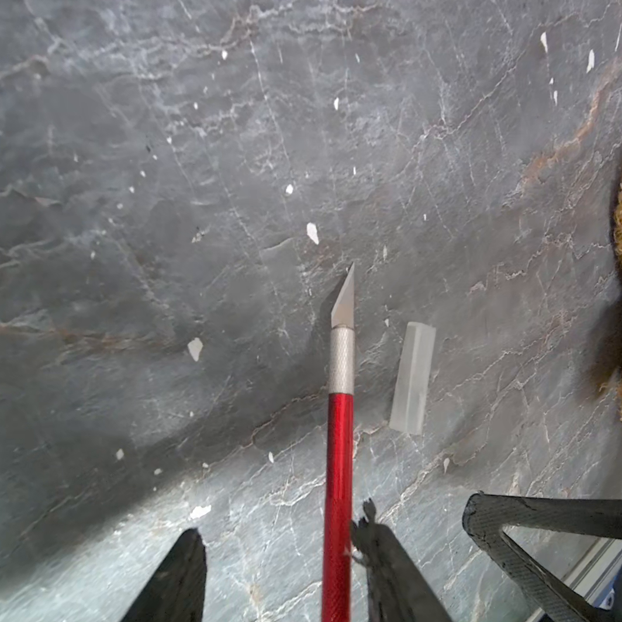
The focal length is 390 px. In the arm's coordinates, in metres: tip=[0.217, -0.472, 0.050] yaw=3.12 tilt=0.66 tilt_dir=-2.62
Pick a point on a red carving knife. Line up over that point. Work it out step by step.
Red carving knife: pixel (342, 337)
Spot straight below the gripper: (286, 558)
Gap right in the image: about 0.040 m
Gap up in the image: about 0.044 m
Image right, in the arm's axes = (cos(yaw), sin(yaw)) = (cos(3.12), sin(3.12)) = (-1.000, 0.022)
Image up, in the arm's axes = (-sin(yaw), cos(yaw)) = (-0.022, -1.000)
Move = gap right * image right + gap up * image up = 0.040 * (-1.000, 0.022) + 0.044 * (-0.022, -1.000) = (-0.041, -0.043) m
New position = tip + move = (0.217, -0.472) + (-0.041, -0.043) = (0.176, -0.515) m
Distance to move = sqrt((-0.041)^2 + (-0.043)^2) = 0.059 m
Lined up before moving (within 0.02 m)? 0.059 >= 0.02, so no
